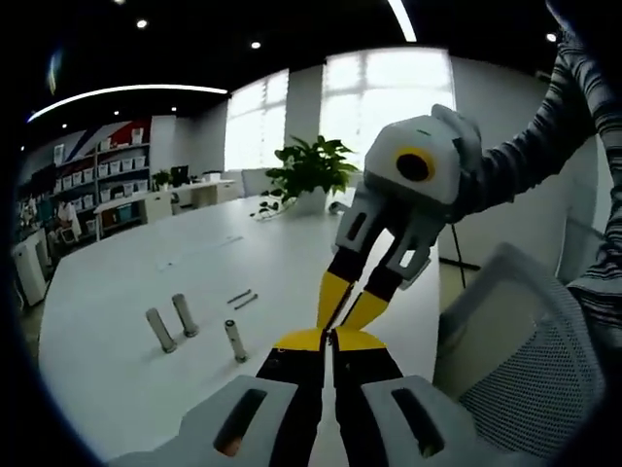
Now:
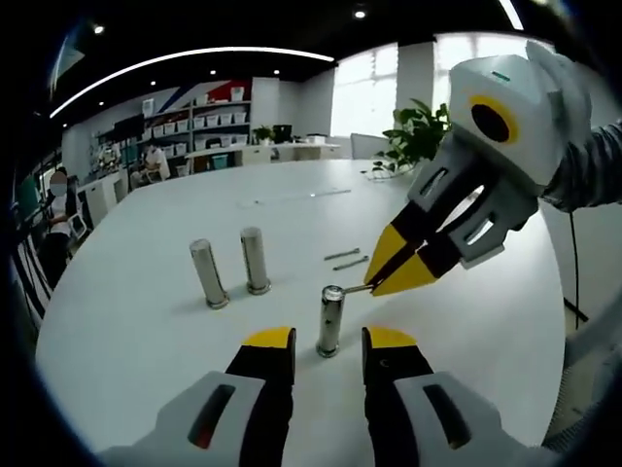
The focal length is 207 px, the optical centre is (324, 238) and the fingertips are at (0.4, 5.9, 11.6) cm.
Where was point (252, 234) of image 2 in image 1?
[179, 299]
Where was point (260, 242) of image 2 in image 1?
[184, 300]
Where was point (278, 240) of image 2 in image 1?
[195, 293]
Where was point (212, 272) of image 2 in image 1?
[162, 328]
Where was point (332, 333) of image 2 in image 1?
[239, 346]
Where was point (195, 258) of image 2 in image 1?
[150, 320]
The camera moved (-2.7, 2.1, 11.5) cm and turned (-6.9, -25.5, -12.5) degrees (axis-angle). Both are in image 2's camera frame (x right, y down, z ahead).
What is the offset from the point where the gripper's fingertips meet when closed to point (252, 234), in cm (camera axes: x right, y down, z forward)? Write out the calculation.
In image 1: (179, 299)
Lens distortion: too large to triangulate
Depth ~ 17.1 cm
Right of the camera ~ -6.2 cm
Down from the camera ~ -0.3 cm
Offset = (right, down, depth) - fingertips = (-6.2, -0.3, 17.1) - (0.4, 5.9, 11.6) = (-6.6, -6.2, 5.5) cm
If I closed now, would that point be between the fingertips? no
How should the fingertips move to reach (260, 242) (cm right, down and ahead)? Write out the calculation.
In image 1: (184, 300)
Lens distortion: too large to triangulate
Depth ~ 17.9 cm
Right of the camera ~ -5.7 cm
Down from the camera ~ 0.4 cm
Offset = (right, down, depth) - fingertips = (-5.7, 0.4, 17.9) - (0.4, 5.9, 11.6) = (-6.1, -5.5, 6.3) cm
If I closed now, would that point be between the fingertips? no
